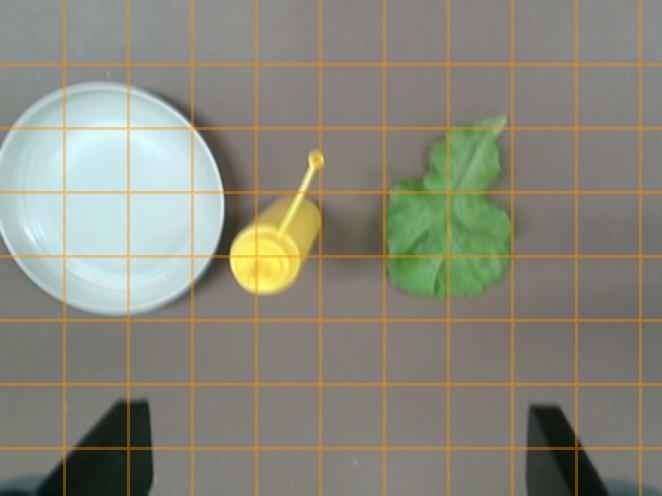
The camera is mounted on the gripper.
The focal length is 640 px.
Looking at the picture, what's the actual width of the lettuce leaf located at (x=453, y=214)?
10 centimeters.

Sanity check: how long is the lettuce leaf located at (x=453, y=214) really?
14 centimeters.

